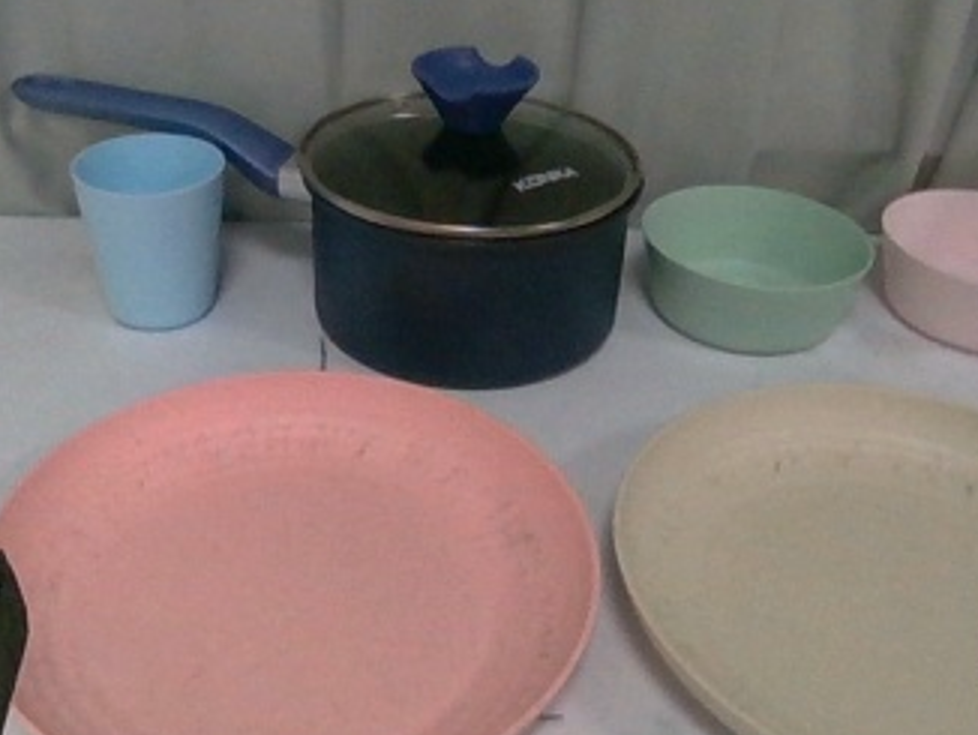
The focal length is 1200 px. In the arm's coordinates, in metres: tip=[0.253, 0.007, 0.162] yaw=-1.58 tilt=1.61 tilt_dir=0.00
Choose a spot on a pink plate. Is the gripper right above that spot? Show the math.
Pink plate: pixel (310, 592)
Spot straight below the gripper: below the picture
Error right in the picture ≈ -0.026 m
Error up in the picture ≈ 0.276 m
Picture right, in the arm's axes = (cos(yaw), sin(yaw)) = (cos(-1.58), sin(-1.58)) = (-0.009, -1.000)
Picture up, in the arm's axes = (-sin(yaw), cos(yaw)) = (1.000, -0.009)
Move = error right · picture right + error up · picture up = -0.026 · (-0.009, -1.000) + 0.276 · (1.000, -0.009) = (0.276, 0.024) m
New position = tip + move = (0.253, 0.007) + (0.276, 0.024) = (0.529, 0.031) m
Length of the move = √(0.276² + 0.024²) = 0.277 m
Lined up (within 0.02 m)? 0.277 ≥ 0.02, so no
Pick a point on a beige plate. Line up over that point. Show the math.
Beige plate: pixel (817, 535)
Spot straight below the gripper: below the picture
Error right in the picture ≈ 0.179 m
Error up in the picture ≈ 0.310 m
Picture right, in the arm's axes = (cos(yaw), sin(yaw)) = (cos(-1.58), sin(-1.58)) = (-0.009, -1.000)
Picture up, in the arm's axes = (-sin(yaw), cos(yaw)) = (1.000, -0.009)
Move = error right · picture right + error up · picture up = 0.179 · (-0.009, -1.000) + 0.310 · (1.000, -0.009) = (0.308, -0.182) m
New position = tip + move = (0.253, 0.007) + (0.308, -0.182) = (0.561, -0.175) m
Length of the move = √(0.308² + (-0.182)²) = 0.358 m
Lined up before moving (within 0.02 m)? 0.358 ≥ 0.02, so no
